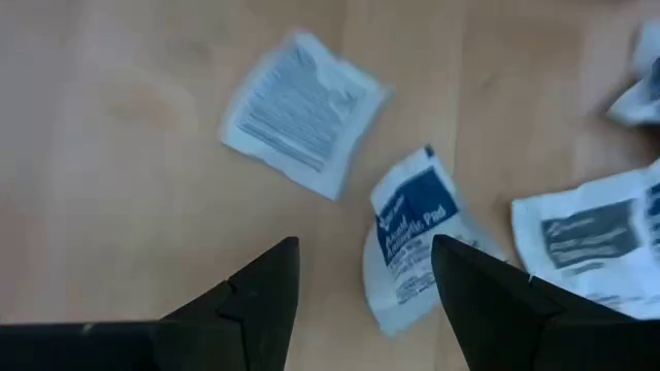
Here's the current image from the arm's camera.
**From where this photo was taken, how far away is the blue panel seen at 421,202, in cm? No need to be exact.**
12 cm.

**Can you tell how far pixel 327,158 is from the camera, in cm? No need to be exact.**
12 cm.

**What is the true 3D distance from pixel 253,131 to pixel 561,76, in cm? No need to be exact.**
12 cm.

**What's the depth of pixel 99,79 in this frame, in cm? No need to be exact.**
12 cm.

**Let me know the depth of pixel 561,76. I need it in cm. No need to be exact.**
13 cm.

**Depth of pixel 592,40 from the viewer, in cm? No need to be exact.**
13 cm.

**pixel 456,154 vs pixel 196,301, which is further away**
Pixel 456,154.

